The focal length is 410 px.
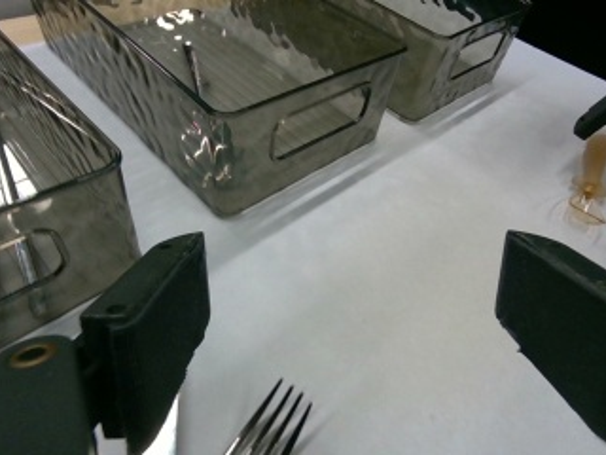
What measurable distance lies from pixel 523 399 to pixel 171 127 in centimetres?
24.0

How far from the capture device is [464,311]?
230mm

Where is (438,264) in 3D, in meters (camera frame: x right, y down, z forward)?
(0.084, 0.023, 0.251)

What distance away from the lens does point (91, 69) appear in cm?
29.6

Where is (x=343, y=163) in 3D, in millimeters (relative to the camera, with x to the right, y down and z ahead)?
(30, -47, 302)

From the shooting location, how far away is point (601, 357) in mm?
68

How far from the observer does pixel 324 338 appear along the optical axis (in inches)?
8.30

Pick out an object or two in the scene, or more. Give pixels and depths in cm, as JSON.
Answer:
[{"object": "fork", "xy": [269, 429], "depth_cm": 18.0}]

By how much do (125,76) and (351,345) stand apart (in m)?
0.209

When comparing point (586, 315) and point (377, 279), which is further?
point (377, 279)

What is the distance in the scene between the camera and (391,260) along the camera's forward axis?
24.9cm

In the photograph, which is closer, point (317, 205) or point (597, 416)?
point (597, 416)

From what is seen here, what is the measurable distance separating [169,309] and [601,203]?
0.348m

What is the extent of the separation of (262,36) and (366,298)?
0.883ft

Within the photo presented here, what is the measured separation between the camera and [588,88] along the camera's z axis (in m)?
0.437

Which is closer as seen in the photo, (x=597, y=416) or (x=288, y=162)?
(x=597, y=416)

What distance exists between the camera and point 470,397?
0.199 metres

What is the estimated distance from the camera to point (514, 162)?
330 mm
